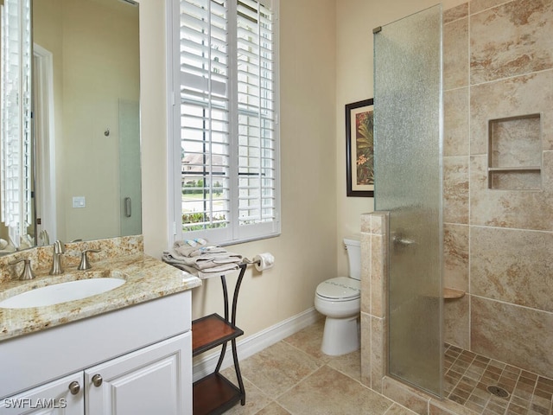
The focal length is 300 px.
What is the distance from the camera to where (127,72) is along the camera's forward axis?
61.9 inches

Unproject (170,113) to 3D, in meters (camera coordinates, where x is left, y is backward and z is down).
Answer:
(0.60, -1.70, -0.53)

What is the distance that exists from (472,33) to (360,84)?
0.86m

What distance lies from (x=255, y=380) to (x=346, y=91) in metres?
2.48

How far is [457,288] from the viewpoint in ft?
7.22

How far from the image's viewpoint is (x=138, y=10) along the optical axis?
1.58 metres

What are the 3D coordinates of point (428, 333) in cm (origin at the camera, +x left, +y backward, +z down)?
(-84, -165, 70)

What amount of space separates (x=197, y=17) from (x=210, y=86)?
41cm

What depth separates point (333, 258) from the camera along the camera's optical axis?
9.42 feet

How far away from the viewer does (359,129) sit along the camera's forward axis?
8.71 ft

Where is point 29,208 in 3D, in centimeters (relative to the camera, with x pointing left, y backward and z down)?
(107, -130, 1)

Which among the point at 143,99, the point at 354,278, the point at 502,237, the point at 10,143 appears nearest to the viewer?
the point at 10,143

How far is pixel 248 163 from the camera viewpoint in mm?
2123

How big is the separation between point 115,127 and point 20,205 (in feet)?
1.82

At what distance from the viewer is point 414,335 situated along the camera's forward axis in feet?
5.63

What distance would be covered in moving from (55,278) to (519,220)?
101 inches

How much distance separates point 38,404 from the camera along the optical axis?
0.86m

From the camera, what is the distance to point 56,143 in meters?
1.37

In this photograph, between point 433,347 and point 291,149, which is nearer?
point 433,347

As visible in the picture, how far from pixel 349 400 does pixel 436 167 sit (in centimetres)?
141

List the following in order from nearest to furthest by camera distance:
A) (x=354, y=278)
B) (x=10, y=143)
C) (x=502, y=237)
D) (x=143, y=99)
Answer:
(x=10, y=143) → (x=143, y=99) → (x=502, y=237) → (x=354, y=278)

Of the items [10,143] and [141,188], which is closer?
[10,143]

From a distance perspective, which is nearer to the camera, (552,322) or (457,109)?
(552,322)
